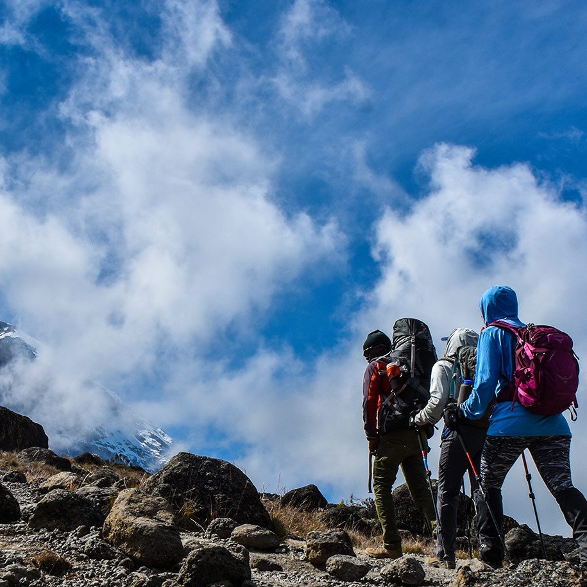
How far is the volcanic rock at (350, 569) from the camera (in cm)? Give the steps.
Opposite edges: (326, 562), (368, 571)
Actual size ≈ 33.9 cm
Apparent size = √((368 − 326)² + (571 − 562)²) = 43 px
Focal length ≈ 670 px
Distance = focal length × actual size / apparent size = 670 × 33.9 / 43 = 528.2 cm
